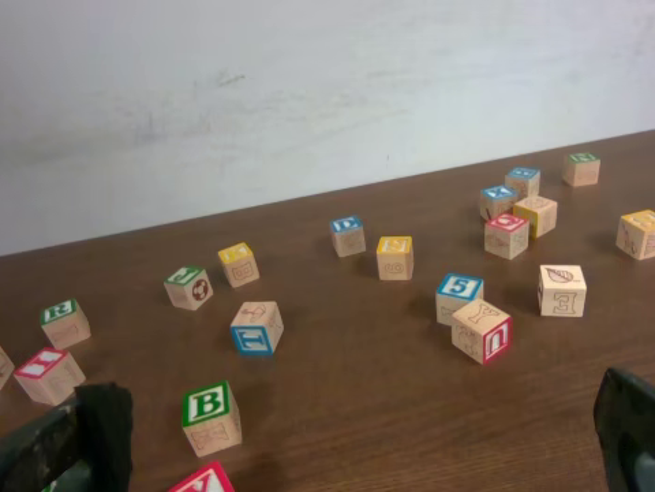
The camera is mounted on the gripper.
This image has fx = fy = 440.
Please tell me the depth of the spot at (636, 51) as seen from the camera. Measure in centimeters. 57.4
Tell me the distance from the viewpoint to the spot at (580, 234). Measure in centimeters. 43.1
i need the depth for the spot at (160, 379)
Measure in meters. 0.364
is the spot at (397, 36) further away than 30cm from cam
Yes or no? Yes.
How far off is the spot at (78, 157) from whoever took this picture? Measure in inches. 22.9
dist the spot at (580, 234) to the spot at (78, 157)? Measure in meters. 0.601
